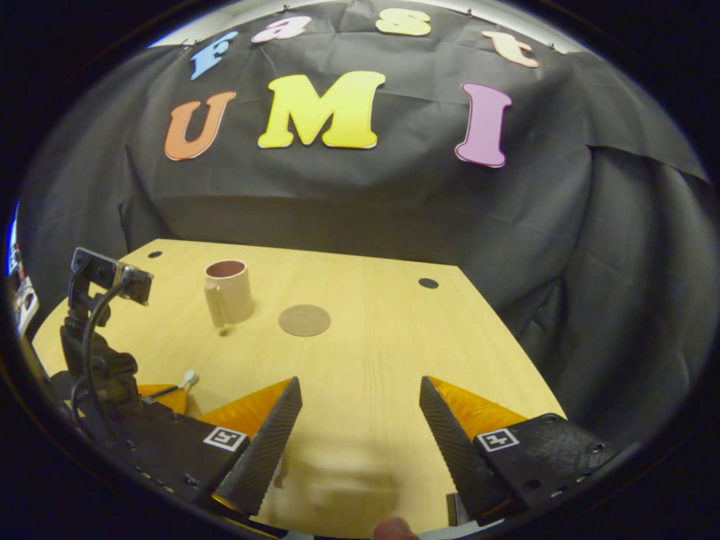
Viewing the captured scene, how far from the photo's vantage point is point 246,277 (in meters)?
0.377

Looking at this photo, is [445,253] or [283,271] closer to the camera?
[283,271]

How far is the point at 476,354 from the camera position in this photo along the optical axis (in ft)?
1.172

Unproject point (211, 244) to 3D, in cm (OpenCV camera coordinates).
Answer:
(-48.7, -10.0, 68.0)

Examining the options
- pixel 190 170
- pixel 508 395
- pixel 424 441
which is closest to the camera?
pixel 424 441

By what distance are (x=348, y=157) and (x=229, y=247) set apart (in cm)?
46.7

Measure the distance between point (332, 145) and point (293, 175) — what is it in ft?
0.469

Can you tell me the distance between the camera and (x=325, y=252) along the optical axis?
27.81 inches

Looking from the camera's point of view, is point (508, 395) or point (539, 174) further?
point (539, 174)

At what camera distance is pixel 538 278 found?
0.659m

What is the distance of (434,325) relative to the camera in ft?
1.410

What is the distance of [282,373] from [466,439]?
289 millimetres

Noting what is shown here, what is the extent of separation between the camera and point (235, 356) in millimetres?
308

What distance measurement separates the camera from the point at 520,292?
0.696m

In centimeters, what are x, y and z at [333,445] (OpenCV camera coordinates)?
(-3.2, 22.4, 20.0)

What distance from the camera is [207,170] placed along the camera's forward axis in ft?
1.922

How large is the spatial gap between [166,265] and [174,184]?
1.136 feet

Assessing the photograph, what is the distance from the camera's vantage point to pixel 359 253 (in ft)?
2.320

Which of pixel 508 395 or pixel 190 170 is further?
pixel 190 170

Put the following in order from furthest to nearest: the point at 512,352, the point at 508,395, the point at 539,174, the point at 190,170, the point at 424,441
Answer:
the point at 190,170
the point at 539,174
the point at 512,352
the point at 508,395
the point at 424,441

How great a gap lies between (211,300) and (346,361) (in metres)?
0.228

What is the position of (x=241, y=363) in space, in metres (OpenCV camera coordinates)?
(-0.175, 0.154, 0.299)

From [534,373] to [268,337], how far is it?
0.466 metres
